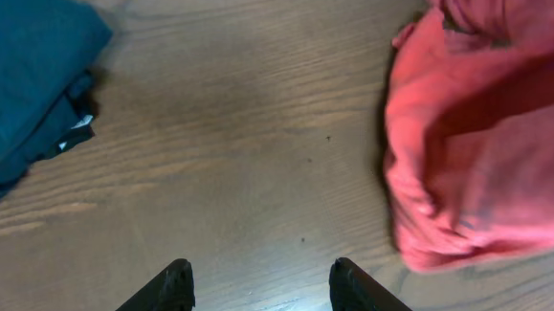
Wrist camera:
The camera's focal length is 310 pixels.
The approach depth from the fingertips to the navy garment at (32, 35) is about 265 millimetres.
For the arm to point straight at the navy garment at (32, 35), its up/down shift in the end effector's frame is 52 millimetres up.
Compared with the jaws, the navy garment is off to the left.
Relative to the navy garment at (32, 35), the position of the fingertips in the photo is lower.
